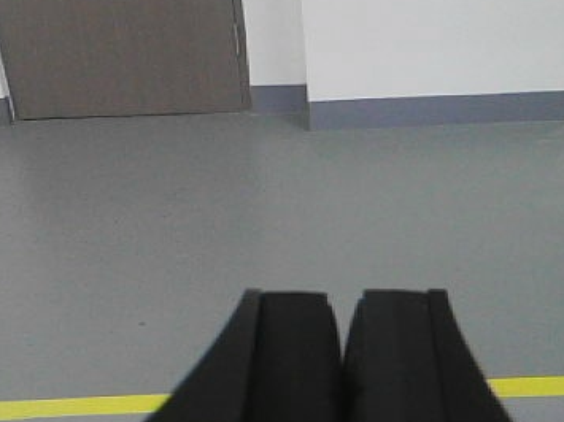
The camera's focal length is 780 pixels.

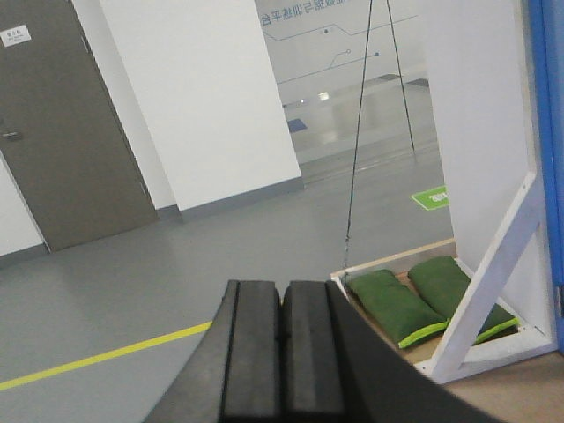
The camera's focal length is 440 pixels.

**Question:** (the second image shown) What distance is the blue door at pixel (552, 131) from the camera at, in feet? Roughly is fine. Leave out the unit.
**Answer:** 3

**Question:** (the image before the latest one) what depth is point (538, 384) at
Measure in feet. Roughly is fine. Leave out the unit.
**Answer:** 5

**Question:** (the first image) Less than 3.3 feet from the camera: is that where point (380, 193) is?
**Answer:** No.

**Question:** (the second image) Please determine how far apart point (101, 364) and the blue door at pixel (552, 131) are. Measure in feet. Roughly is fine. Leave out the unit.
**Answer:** 6

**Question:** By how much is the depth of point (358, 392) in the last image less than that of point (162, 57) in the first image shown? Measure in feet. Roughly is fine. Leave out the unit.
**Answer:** 9

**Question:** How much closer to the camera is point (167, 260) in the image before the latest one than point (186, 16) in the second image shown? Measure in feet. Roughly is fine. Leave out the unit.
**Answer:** 3

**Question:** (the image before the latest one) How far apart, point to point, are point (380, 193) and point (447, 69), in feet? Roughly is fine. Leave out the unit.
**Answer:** 2

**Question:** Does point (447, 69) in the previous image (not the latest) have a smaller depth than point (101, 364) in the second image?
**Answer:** No.

